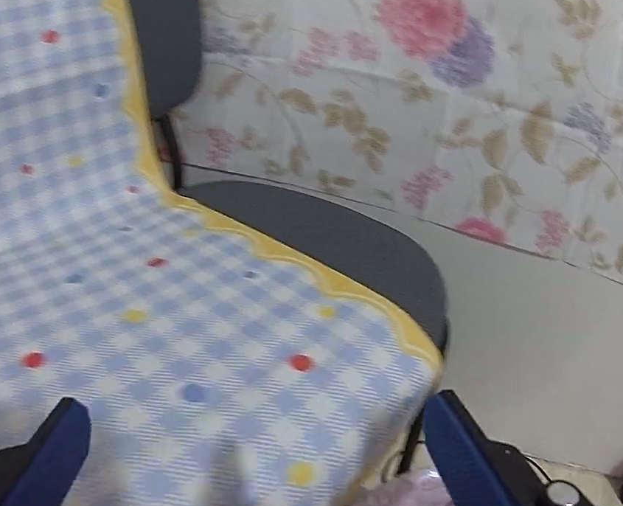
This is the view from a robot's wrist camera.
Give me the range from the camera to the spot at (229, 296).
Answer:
34.2 centimeters
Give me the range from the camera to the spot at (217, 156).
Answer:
68.6 centimeters
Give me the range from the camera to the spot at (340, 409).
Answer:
26.5 centimeters
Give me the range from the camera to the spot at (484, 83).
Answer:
51.3 centimeters
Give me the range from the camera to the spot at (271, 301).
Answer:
34.1 centimeters
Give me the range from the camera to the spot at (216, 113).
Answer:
65.1 centimeters
